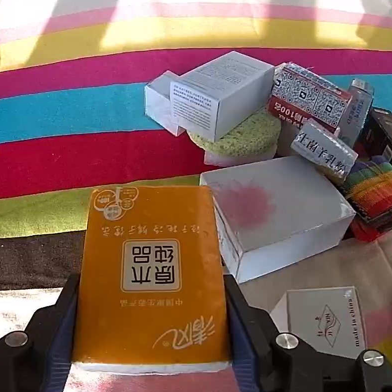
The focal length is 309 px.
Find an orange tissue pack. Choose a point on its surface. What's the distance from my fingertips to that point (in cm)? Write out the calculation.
Where the fingertips would meet: pixel (150, 276), depth ≈ 13.1 cm
Orange tissue pack: pixel (152, 279), depth ≈ 10.3 cm
Forward = object depth - fingertip depth = 10.3 - 13.1 = -2.8 cm
Right of the fingertips ≈ 0.1 cm
Down from the fingertips ≈ -0.7 cm
Straight-line distance = sqrt(forward^2 + right^2 + down^2) = sqrt((-2.8)^2 + 0.1^2 + (-0.7)^2) = 2.9 cm
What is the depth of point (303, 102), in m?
0.205
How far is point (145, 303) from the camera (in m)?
0.098
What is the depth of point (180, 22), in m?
0.318
